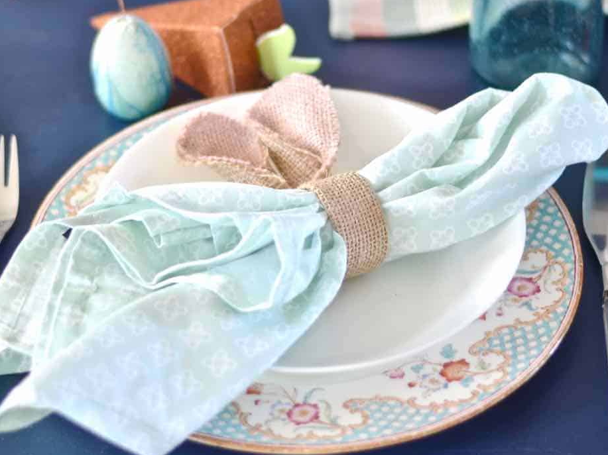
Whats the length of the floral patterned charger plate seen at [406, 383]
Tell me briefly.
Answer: 0.245 meters.
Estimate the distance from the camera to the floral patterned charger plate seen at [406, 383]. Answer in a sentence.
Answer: I'd estimate 0.927 meters.
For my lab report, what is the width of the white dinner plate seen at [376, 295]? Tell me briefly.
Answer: Roughly 0.176 meters.
